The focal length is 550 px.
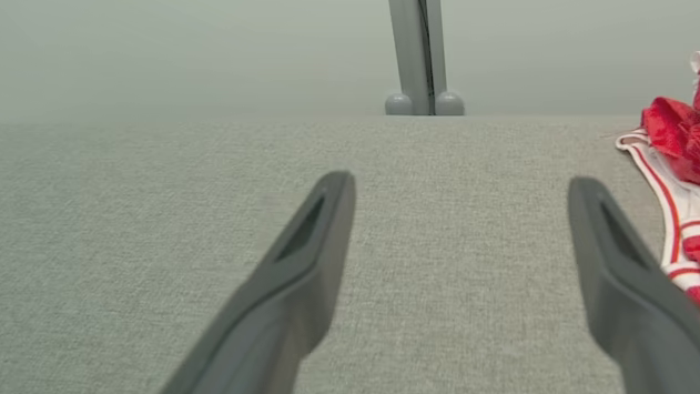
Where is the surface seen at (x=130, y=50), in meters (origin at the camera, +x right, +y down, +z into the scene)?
(-0.301, -0.207, 0.823)

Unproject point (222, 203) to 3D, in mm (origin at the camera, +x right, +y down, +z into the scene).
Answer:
(-79, 3, 372)

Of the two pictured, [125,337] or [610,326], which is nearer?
[610,326]

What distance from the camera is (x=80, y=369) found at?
11.15 inches

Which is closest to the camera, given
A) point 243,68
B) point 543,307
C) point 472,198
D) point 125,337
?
point 543,307

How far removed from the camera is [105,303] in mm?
315

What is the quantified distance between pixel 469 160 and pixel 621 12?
374 mm

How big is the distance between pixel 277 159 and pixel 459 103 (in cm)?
37.5

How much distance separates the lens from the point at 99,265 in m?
0.343

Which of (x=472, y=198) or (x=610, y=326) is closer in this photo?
(x=610, y=326)

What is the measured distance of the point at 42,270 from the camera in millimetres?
348

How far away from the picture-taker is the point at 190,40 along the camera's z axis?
78.4 cm

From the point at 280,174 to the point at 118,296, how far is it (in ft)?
0.409

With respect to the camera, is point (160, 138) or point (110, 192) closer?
point (110, 192)

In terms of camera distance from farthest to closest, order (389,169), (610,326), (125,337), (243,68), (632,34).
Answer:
(243,68), (632,34), (389,169), (125,337), (610,326)

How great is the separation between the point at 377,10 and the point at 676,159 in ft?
1.520

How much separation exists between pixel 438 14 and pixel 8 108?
2.316ft

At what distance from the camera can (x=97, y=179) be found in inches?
17.06

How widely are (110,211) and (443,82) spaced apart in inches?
18.07

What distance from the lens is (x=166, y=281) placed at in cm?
31.9

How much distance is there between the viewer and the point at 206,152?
44.2cm

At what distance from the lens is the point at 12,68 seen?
90.9 cm

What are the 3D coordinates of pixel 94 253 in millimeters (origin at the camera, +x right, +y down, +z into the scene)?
(-144, 31, 352)
